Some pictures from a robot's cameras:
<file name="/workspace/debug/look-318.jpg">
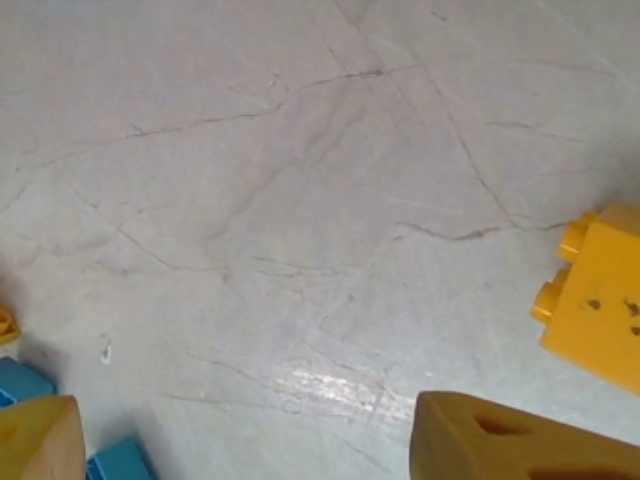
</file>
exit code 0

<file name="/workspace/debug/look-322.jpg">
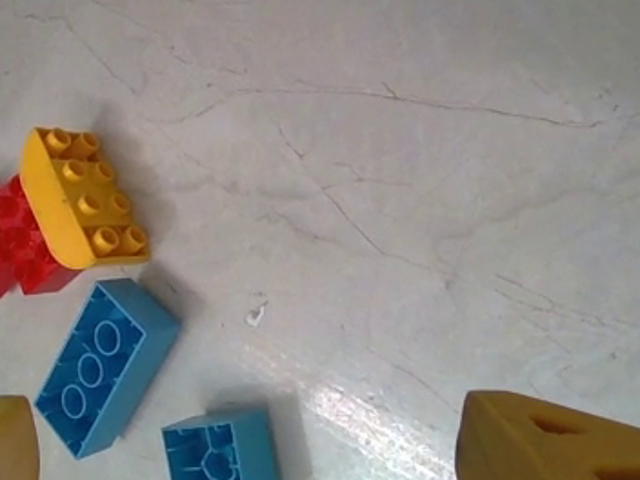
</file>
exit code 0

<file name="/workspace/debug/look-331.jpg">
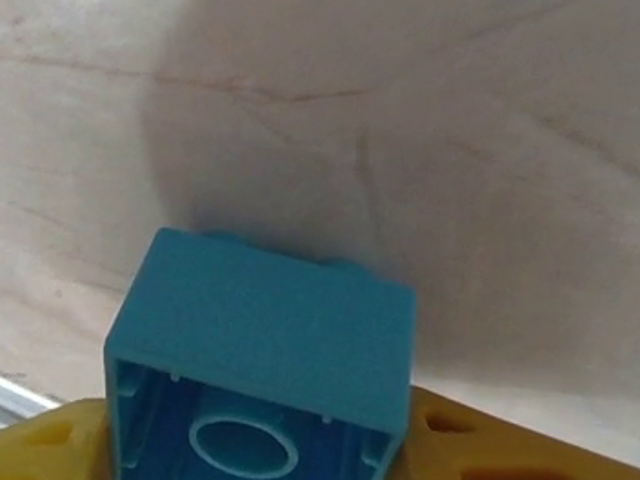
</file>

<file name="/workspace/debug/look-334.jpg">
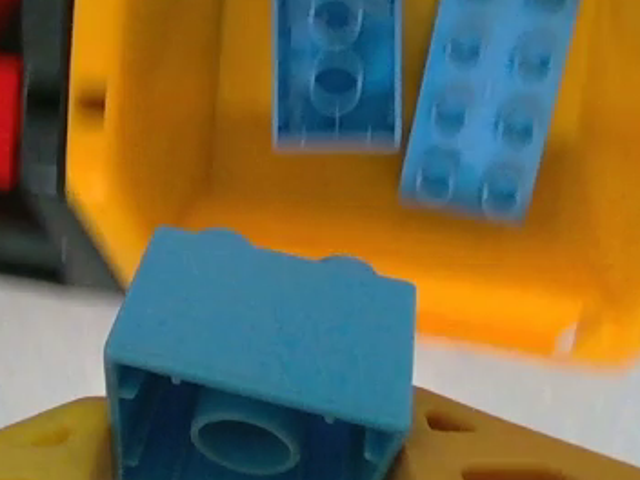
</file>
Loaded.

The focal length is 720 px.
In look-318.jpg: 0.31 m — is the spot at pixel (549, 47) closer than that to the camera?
yes
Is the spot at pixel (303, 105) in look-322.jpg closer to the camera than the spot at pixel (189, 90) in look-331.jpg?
no
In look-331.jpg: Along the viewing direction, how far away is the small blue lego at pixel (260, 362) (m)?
0.077
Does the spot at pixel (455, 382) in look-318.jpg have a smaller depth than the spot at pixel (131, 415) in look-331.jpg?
no
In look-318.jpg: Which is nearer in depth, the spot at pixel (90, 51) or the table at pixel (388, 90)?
table at pixel (388, 90)
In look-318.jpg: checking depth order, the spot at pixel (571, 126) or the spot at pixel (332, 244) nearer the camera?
spot at pixel (571, 126)
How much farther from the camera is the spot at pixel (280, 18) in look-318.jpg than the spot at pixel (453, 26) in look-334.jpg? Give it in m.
0.049
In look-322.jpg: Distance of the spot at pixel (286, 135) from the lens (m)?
0.255
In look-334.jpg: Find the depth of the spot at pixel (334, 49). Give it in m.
0.174
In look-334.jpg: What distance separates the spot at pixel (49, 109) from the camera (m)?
0.128
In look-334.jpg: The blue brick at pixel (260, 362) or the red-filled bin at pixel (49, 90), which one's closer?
blue brick
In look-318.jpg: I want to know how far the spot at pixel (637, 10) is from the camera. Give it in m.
0.175
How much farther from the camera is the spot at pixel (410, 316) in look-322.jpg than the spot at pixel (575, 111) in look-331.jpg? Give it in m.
0.163
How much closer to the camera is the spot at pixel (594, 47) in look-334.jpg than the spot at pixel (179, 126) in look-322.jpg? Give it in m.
0.099
